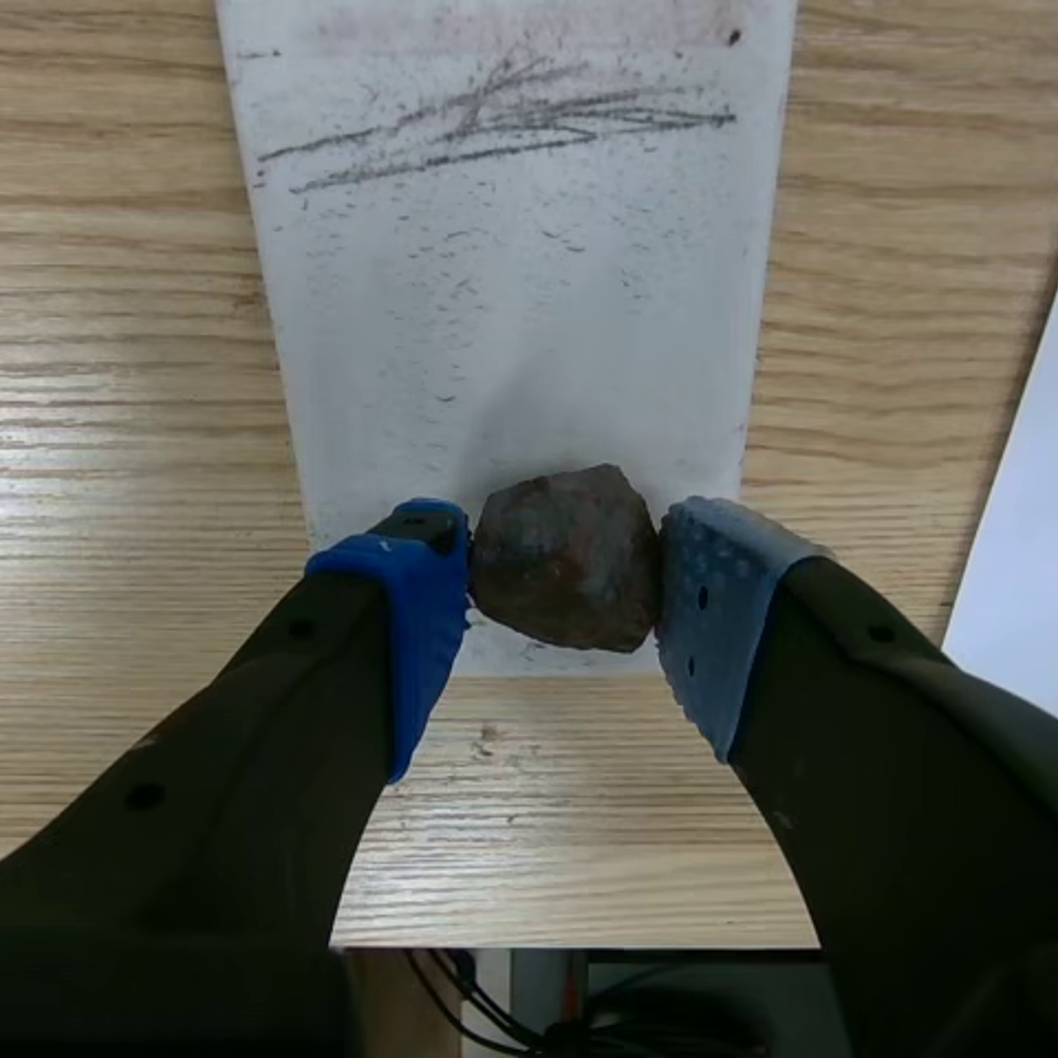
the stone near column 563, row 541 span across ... 1.1 inches
